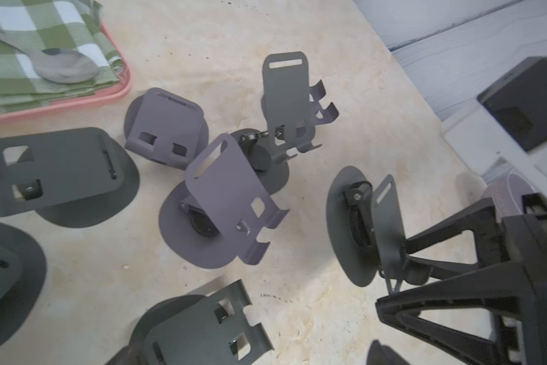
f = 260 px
[request] vertical gripper-frame offset to the flat dark stand at 53,170?
A. up 1.0 inches
B. down 1.0 inches
[reply] A
[request] vertical gripper-frame offset to the folded purple stand at 165,130?
A. up 1.5 inches
B. down 1.5 inches
[reply] A
[request] vertical gripper-frame offset to the upright grey stand at 286,98?
A. down 2.5 inches
B. up 2.5 inches
[reply] B
[request] Where does the folded purple stand at 165,130 sit laterally compared with the fingertips?
A. right 3.1 inches
B. left 3.1 inches
[reply] B
[request] Tell me how far into the scene the folded purple stand at 165,130 sits, measured from the camera.
A. 19.7 inches
B. 9.6 inches
[reply] B
[request] sideways offset the upright grey stand at 286,98 vs gripper
A. left 1.3 inches
B. right 1.3 inches
[reply] B
